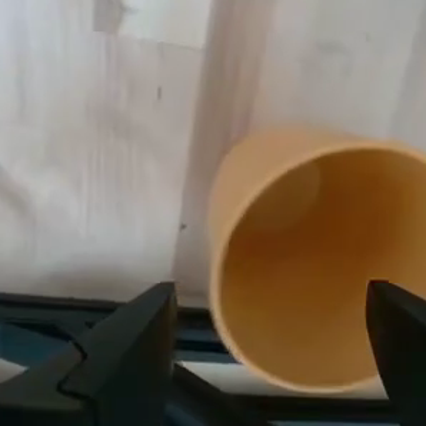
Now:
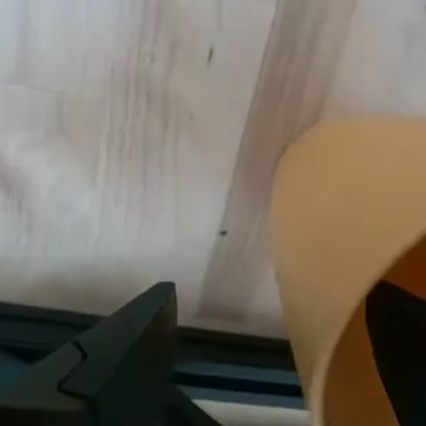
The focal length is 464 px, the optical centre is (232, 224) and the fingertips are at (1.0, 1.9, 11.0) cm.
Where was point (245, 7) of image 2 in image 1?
[180, 56]
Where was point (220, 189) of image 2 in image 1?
[177, 192]
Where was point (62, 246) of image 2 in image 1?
[59, 245]
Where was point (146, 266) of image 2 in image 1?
[126, 257]
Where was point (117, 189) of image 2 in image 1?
[98, 199]
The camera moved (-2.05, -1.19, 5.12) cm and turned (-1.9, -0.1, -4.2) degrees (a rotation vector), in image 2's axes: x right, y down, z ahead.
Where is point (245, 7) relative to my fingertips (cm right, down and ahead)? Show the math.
In image 1: (180, 56)
Lens distortion: small
With the camera's turn undone = (180, 56) rotated by (1.9, 0.1, 4.2) degrees = (193, 35)
Shift in x = 193 − 245 = -52 px
Pixels from centre = 193 − 232 = -39 px
Depth = (focal length × move right − pixels from centre × move ahead) ÷ shift = (464 × (-2.05) − (-39) × 5.12) ÷ (-52) = (-951.2 − (-199.68)) ÷ (-52) = -751.52 ÷ (-52) = 14.5 cm
Right of the camera = (x − centre x) × depth ÷ focal length = (245 − 232) × 14.5 ÷ 464 = 0.4 cm
Down from the camera = (y − centre y) × depth ÷ focal length = (7 − 224) × 14.5 ÷ 464 = -6.8 cm
From the fingertips = (right, down, depth) − fingertips = (0.4, -6.8, 14.5) − (1.0, 1.9, 11.0) = (-0.6, -8.7, 3.5) cm
Between the fingers? no
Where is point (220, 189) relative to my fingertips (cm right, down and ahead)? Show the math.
In image 1: (177, 192)
Lens distortion: small
With the camera's turn undone = (177, 192) rotated by (1.9, 0.1, 4.2) degrees = (181, 173)
Shift in x = 181 − 220 = -39 px
Pixels from centre = 181 − 232 = -51 px
Depth = (focal length × move right − pixels from centre × move ahead) ÷ shift = (464 × (-2.05) − (-51) × 5.12) ÷ (-39) = (-951.2 − (-261.12)) ÷ (-39) = -690.08 ÷ (-39) = 17.7 cm
Right of the camera = (x − centre x) × depth ÷ focal length = (220 − 232) × 17.7 ÷ 464 = -0.5 cm
Down from the camera = (y − centre y) × depth ÷ focal length = (189 − 224) × 17.7 ÷ 464 = -1.3 cm
From the fingertips = (right, down, depth) − fingertips = (-0.5, -1.3, 17.7) − (1.0, 1.9, 11.0) = (-1.5, -3.2, 6.7) cm
Between the fingers? no
